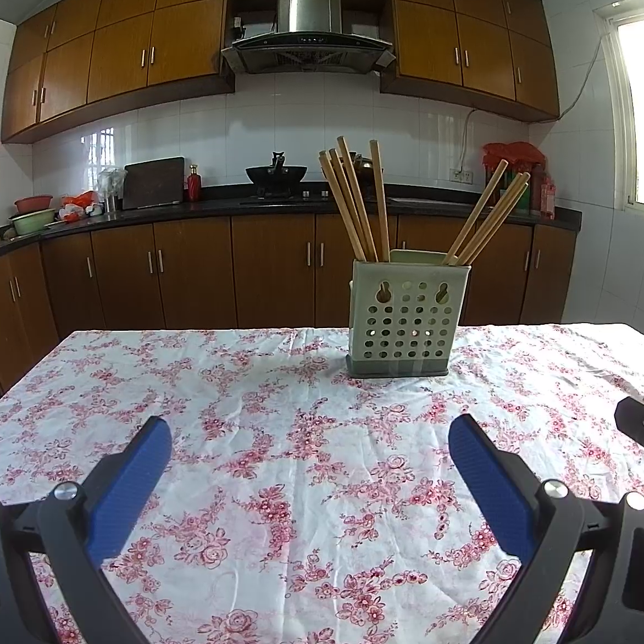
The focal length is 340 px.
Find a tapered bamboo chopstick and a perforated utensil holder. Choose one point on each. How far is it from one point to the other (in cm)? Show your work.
Tapered bamboo chopstick: at (323, 157), depth ≈ 27.0 cm
Perforated utensil holder: at (406, 304), depth ≈ 36.2 cm
Gap across the image ≈ 15.5 cm
Depth gap = 36.2 - 27.0 = 9.2 cm
Total distance = √(gap across the image² + depth gap²) = √(15.5² + 9.2²) = 18.0 cm
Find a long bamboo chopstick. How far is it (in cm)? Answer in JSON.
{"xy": [498, 215], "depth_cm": 29.8}
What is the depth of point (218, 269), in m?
1.511
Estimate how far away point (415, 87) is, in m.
1.511
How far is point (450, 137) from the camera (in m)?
1.799
